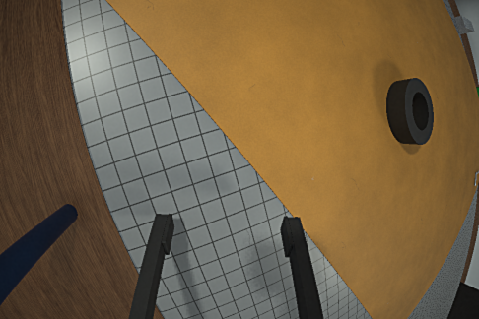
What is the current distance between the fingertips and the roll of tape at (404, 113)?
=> It measures 150mm.
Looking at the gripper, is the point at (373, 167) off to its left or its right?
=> For the point at (373, 167), it's right.
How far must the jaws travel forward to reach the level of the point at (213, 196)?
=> Still 18mm.
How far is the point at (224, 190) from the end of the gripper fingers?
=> About 21mm from the point at (224, 190).
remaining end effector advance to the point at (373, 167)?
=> 53mm more.
